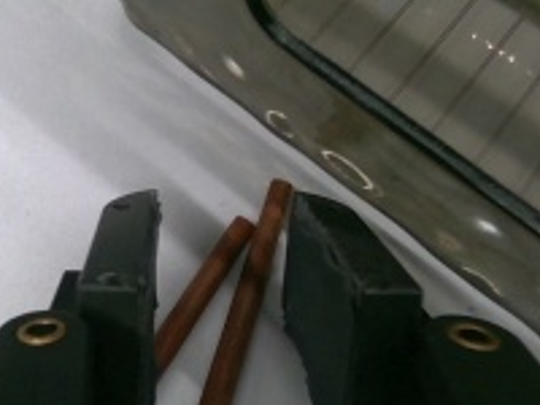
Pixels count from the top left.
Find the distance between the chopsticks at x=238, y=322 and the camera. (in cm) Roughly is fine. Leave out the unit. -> 11
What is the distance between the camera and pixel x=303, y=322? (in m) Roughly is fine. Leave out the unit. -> 0.09
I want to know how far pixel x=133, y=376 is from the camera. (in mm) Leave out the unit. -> 66
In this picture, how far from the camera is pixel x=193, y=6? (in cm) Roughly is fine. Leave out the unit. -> 10
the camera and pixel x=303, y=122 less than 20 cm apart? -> Yes.
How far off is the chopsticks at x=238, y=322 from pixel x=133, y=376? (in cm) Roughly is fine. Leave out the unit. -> 4
